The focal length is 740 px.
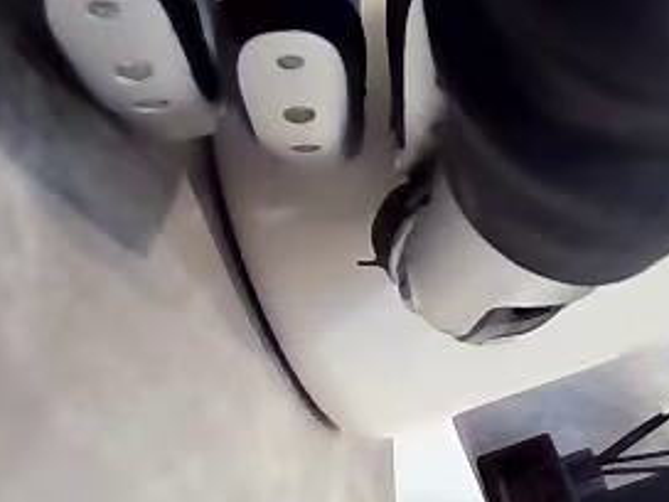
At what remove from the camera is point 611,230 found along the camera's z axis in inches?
2.81

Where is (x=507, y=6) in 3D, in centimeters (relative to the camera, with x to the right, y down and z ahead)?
(1.4, -2.0, 5.8)

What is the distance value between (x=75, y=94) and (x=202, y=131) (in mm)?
19

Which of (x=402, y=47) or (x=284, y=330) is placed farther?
(x=284, y=330)

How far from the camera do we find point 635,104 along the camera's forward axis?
58 mm

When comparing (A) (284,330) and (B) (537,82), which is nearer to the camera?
(B) (537,82)

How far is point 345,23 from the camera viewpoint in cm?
9.2

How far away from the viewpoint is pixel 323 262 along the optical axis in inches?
5.78

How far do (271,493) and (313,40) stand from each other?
0.083 meters

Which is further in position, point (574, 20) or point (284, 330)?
point (284, 330)

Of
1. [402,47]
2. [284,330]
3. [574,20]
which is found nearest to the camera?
[574,20]

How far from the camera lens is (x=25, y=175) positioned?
9.7cm

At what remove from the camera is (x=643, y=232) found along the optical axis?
0.231 feet

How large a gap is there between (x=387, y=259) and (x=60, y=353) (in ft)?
0.147

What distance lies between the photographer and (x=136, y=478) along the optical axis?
105 millimetres

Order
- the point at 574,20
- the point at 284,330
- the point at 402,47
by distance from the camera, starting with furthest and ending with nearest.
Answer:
the point at 284,330
the point at 402,47
the point at 574,20

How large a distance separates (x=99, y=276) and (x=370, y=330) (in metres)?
0.061

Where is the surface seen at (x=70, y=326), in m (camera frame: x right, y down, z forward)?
(-0.033, 0.009, 0.099)

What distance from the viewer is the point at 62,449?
3.70 inches

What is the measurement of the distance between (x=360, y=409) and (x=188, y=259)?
53mm

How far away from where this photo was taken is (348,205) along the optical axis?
14.2 centimetres

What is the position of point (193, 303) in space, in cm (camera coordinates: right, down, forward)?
(-2.3, 0.9, 12.9)

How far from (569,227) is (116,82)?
67 millimetres
